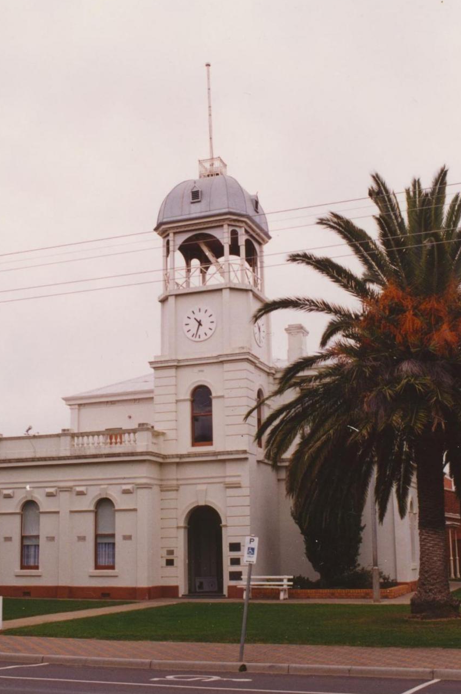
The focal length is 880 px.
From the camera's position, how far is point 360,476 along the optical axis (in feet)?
68.6

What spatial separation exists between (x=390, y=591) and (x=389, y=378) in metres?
14.4

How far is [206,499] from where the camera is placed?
1306 inches

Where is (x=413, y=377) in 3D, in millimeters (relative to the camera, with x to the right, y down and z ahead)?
(3816, 638, 18313)

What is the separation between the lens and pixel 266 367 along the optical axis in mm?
35490

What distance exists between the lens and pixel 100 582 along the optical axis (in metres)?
32.9

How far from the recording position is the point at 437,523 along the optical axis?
19.9 m

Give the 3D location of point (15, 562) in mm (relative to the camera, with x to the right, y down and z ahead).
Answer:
(-8409, 8432, 34545)

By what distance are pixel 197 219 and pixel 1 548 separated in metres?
15.2

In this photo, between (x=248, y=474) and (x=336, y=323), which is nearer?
(x=336, y=323)

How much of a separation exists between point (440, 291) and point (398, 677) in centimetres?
874

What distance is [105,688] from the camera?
42.1ft

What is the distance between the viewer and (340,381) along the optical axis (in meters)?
19.7

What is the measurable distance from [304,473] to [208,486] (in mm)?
13857

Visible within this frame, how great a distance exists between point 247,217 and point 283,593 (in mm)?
14487

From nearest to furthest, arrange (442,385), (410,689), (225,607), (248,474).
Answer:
(410,689) → (442,385) → (225,607) → (248,474)

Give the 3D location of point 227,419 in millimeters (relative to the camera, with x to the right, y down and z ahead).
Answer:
(-121, 2718, 33254)

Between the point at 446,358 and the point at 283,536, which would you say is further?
the point at 283,536

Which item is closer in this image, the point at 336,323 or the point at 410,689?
the point at 410,689

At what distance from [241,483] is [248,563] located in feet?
52.4

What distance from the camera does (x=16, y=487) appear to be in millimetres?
34949

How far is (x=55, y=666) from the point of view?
1587cm

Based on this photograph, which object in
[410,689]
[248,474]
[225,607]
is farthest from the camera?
[248,474]
